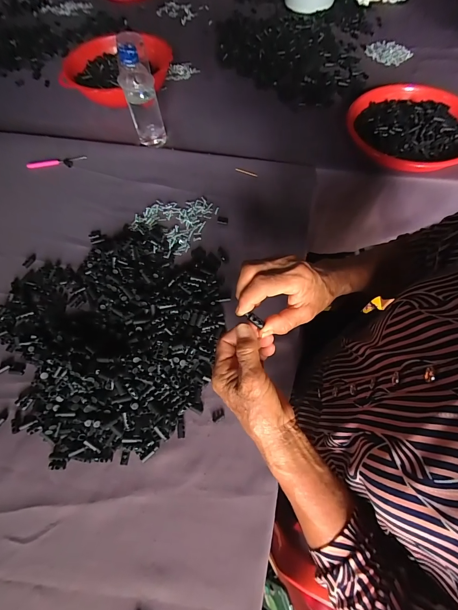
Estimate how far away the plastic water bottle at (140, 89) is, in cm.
57.4
